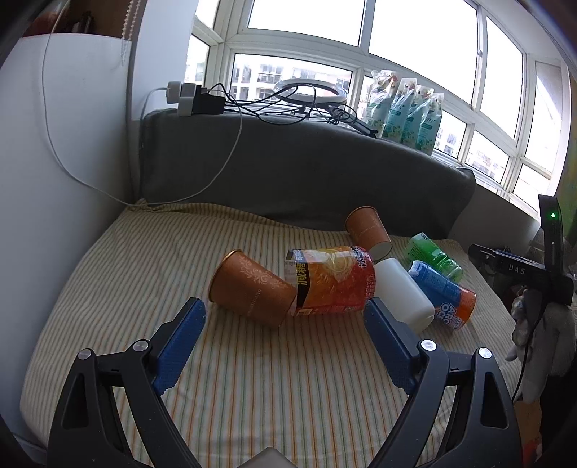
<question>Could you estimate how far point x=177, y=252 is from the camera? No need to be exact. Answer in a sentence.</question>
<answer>That's 0.32 meters.</answer>
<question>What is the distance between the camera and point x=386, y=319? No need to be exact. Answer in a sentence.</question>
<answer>It's 0.09 meters away.</answer>
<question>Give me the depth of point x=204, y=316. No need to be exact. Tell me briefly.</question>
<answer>Close to 0.11 meters.</answer>
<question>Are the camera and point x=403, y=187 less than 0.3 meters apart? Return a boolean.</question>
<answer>false</answer>
